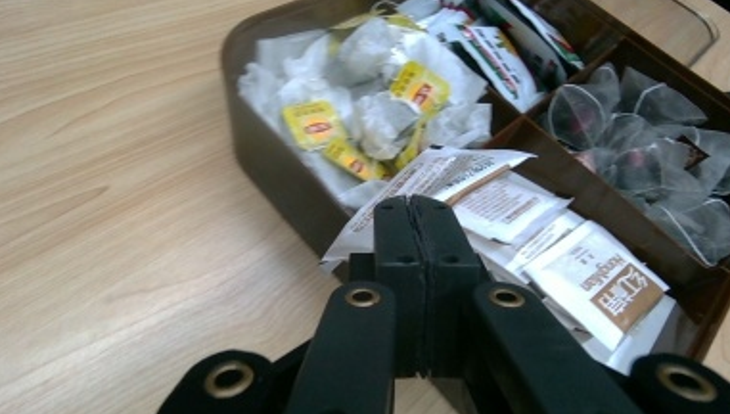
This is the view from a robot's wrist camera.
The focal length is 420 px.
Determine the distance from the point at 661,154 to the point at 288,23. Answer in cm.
It's about 22.3 cm.

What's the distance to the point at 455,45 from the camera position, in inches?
Looks like 9.7 in.

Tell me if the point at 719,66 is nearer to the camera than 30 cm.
no

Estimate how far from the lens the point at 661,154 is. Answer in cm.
Looks like 23.3 cm.

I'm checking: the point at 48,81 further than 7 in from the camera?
yes

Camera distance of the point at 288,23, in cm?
About 22.9 cm.

